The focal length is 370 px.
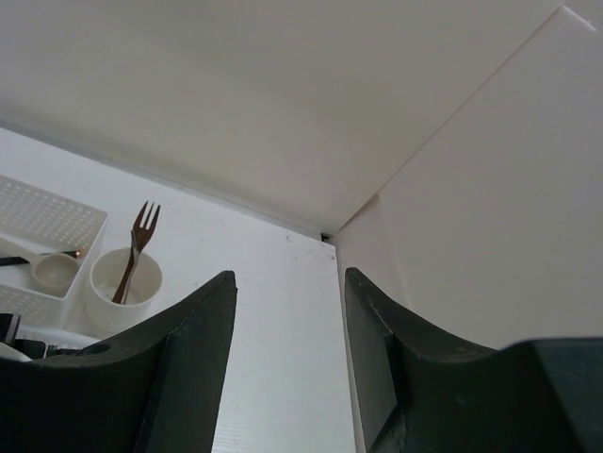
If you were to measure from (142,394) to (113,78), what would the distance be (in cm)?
56.5

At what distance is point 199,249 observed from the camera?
1.925 ft

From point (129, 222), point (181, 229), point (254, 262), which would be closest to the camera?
point (129, 222)

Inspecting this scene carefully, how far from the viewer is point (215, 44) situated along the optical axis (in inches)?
18.98

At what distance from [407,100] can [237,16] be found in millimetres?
264

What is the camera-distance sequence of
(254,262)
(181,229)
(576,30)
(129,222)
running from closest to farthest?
(576,30)
(129,222)
(181,229)
(254,262)

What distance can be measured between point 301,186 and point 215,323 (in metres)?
0.586

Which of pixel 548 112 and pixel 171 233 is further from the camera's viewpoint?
pixel 171 233

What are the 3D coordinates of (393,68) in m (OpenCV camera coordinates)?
(0.125, -0.222, 0.512)

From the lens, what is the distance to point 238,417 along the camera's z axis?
469 millimetres

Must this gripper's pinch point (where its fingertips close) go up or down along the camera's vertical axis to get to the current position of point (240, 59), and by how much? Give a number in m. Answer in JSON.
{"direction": "up", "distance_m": 0.247}

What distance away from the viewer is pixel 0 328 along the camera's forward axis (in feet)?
0.748

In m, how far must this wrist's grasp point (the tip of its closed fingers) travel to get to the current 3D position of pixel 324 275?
0.559

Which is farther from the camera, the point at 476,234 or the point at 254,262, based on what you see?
the point at 254,262

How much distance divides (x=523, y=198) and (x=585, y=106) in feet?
0.373

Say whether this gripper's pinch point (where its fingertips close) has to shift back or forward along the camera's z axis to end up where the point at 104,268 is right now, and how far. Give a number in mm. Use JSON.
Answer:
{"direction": "forward", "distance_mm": 279}

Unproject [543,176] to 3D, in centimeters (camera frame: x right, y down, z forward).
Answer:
(27.3, -6.0, 41.9)

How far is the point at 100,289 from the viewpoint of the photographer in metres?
0.450

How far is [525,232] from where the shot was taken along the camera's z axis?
42.0cm

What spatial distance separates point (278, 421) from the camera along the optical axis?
0.493 meters

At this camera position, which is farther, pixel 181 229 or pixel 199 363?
pixel 181 229

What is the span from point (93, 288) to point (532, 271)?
469 millimetres

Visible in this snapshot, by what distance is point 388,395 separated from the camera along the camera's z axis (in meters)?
0.072

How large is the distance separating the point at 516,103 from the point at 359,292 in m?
0.481

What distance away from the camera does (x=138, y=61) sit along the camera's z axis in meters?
0.497

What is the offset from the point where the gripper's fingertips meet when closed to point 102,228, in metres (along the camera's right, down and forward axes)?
(-0.217, -0.020, 0.259)

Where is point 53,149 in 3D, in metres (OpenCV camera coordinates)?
(-0.377, -0.120, 0.555)
